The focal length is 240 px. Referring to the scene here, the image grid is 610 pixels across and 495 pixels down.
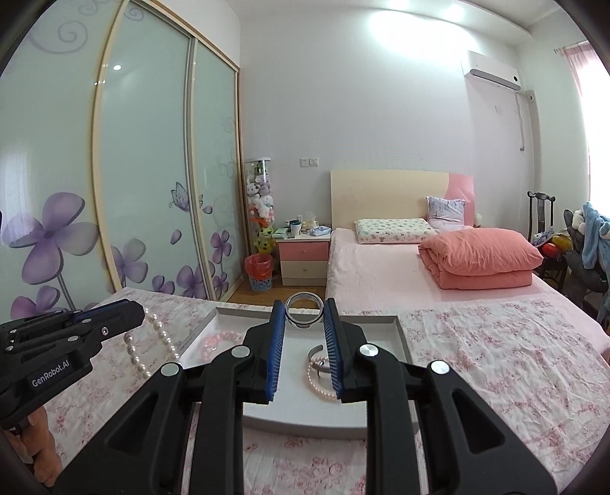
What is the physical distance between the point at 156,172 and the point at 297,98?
1545mm

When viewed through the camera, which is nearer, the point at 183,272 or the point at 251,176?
the point at 183,272

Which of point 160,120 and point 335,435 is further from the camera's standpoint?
point 160,120

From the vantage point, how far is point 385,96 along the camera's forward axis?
6.037 ft

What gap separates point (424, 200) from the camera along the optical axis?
2.010m

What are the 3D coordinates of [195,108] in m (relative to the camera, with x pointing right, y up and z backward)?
(-0.793, 1.013, -1.368)

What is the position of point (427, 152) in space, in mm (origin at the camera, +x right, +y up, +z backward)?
(1206, 931, -1939)

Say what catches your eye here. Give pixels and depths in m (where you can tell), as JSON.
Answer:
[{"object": "metal bangle", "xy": [303, 313]}, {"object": "white tray", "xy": [398, 336], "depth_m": 0.326}]

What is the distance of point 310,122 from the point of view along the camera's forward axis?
2.033 m

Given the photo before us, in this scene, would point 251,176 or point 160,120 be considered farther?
point 251,176

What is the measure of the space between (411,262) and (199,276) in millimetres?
1466

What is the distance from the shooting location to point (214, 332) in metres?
0.386

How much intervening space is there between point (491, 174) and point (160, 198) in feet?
9.816

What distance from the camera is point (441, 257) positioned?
110.3cm

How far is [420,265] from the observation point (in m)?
1.330

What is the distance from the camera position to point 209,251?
1.695 metres

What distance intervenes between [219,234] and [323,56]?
203.1cm

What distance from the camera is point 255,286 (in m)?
2.064
